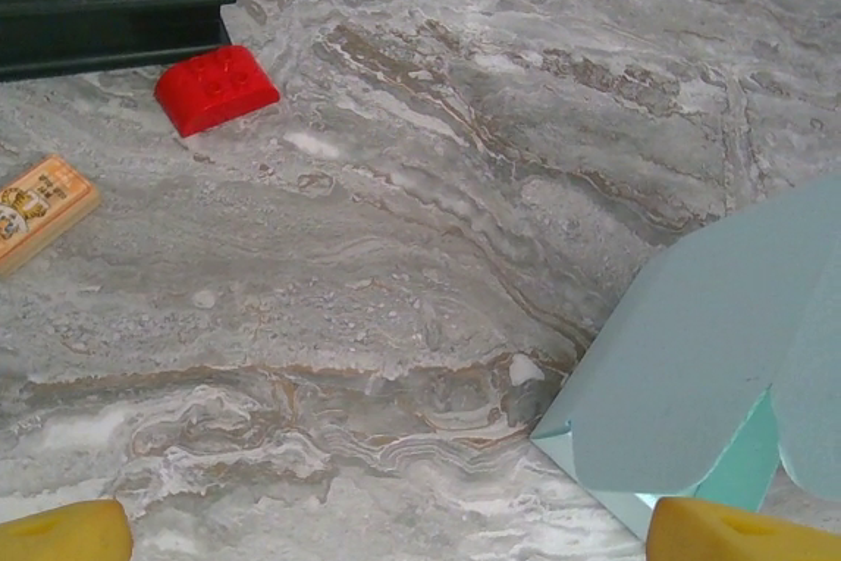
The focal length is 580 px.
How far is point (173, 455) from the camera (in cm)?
26.6
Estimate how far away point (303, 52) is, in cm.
36.0
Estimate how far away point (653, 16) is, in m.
0.468
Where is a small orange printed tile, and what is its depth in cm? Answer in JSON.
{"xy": [25, 213], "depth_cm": 26.9}
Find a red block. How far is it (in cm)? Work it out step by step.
Pixel: (215, 88)
Opposite edges: (162, 108), (262, 69)
Size in the image = √((262 - 162)² + (108 - 69)²) = 107 px
True size ≈ 6.0 cm
Distance from the camera = focal length · true size / size in the image = 580 · 6.0 / 107 = 32.5 cm
